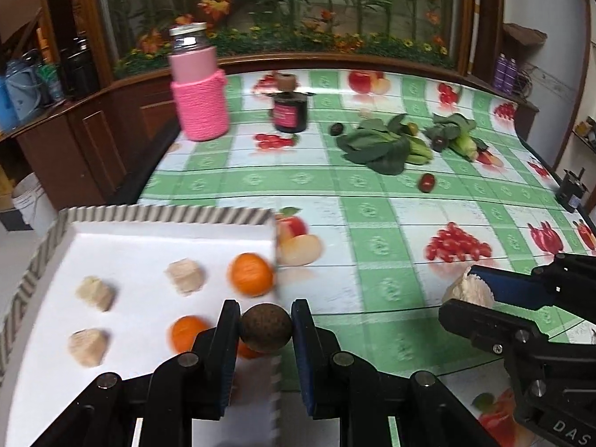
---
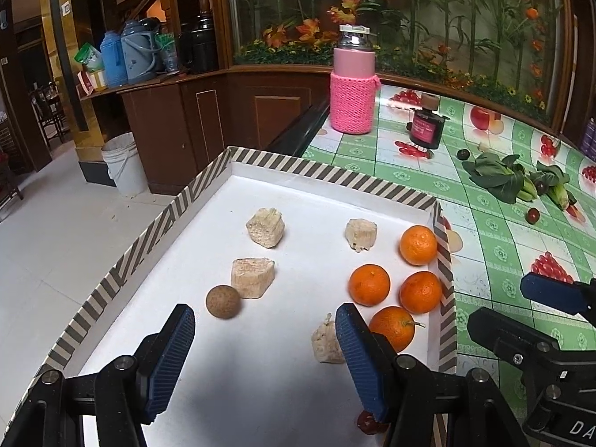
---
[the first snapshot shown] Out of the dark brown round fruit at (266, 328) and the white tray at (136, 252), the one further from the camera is the white tray.
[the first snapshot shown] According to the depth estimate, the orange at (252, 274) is 19.3 cm from the camera.
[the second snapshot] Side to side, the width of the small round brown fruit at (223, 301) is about 2.4 cm.
